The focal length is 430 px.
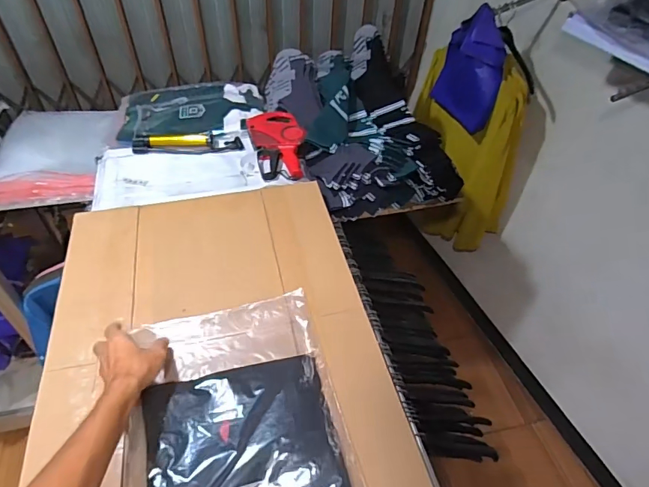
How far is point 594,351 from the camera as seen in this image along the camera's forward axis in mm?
1487

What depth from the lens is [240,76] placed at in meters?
2.041

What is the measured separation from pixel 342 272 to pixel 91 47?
1744 millimetres

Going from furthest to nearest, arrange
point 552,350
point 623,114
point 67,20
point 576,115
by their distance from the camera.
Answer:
point 67,20, point 552,350, point 576,115, point 623,114

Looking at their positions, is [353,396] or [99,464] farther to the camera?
[353,396]

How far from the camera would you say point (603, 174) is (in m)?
1.378

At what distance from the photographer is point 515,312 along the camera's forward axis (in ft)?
5.656

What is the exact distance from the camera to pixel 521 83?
4.320 ft

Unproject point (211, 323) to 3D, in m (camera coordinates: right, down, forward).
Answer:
(-0.187, 0.132, 0.706)

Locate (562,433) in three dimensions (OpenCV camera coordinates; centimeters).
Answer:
(84.4, 68.0, 154.6)

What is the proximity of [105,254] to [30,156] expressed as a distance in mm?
617

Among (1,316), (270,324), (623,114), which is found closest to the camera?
(270,324)

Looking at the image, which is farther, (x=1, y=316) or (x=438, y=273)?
(x=438, y=273)

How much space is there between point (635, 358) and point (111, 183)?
160.7cm

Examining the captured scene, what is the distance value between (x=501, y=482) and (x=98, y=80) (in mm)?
2287

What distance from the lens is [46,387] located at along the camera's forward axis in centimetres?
61.5

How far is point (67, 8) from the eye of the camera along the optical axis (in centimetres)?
174.8

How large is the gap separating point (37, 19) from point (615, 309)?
7.866 ft

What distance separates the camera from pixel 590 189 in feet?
4.677

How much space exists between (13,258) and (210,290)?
2.814 ft

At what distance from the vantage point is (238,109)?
3.794 feet

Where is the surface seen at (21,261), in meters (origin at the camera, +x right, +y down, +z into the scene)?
(-0.893, 0.054, 1.255)

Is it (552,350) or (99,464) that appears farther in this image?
(552,350)
